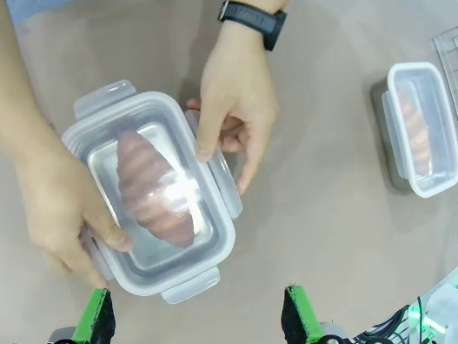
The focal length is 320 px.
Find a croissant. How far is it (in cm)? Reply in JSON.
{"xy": [155, 189], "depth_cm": 32.8}
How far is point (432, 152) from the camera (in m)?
0.384
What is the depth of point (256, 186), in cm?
38.4
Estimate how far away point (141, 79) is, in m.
0.359
